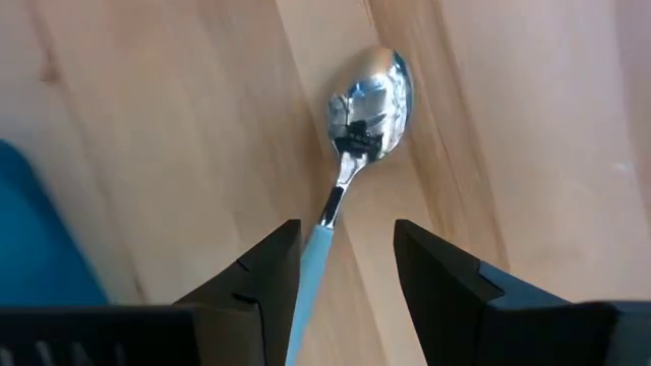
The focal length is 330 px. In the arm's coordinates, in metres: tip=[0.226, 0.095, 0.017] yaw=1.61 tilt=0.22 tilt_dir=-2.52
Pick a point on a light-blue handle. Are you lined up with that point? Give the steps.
Light-blue handle: pixel (317, 248)
Spot straight below the gripper: (358, 217)
Offset right in the image ≈ -0.014 m
Offset up in the image ≈ -0.010 m
Image right, in the arm's axes = (cos(yaw), sin(yaw)) = (cos(1.61), sin(1.61)) = (-0.039, 0.999)
Image up, in the arm's axes = (-sin(yaw), cos(yaw)) = (-0.999, -0.039)
Move = offset right · image right + offset up · image up = -0.014 · (-0.039, 0.999) + (-0.010) · (-0.999, -0.039) = (0.011, -0.014) m
Goal = tip + move = (0.226, 0.095) + (0.011, -0.014) = (0.237, 0.081) m
Length of the move = √(0.011² + (-0.014)²) = 0.018 m
Lined up (within 0.02 m)? 0.018 < 0.02, so yes
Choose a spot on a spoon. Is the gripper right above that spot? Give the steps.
Spoon: pixel (369, 106)
Spot straight below the gripper: (358, 217)
Offset right in the image ≈ 0.004 m
Offset up in the image ≈ 0.043 m
Image right, in the arm's axes = (cos(yaw), sin(yaw)) = (cos(1.61), sin(1.61)) = (-0.039, 0.999)
Image up, in the arm's axes = (-sin(yaw), cos(yaw)) = (-0.999, -0.039)
Move = offset right · image right + offset up · image up = 0.004 · (-0.039, 0.999) + 0.043 · (-0.999, -0.039) = (-0.043, 0.002) m
Goal = tip + move = (0.226, 0.095) + (-0.043, 0.002) = (0.183, 0.097) m
Length of the move = √((-0.043)² + 0.002²) = 0.043 m
Lined up (within 0.02 m)? 0.043 ≥ 0.02, so no
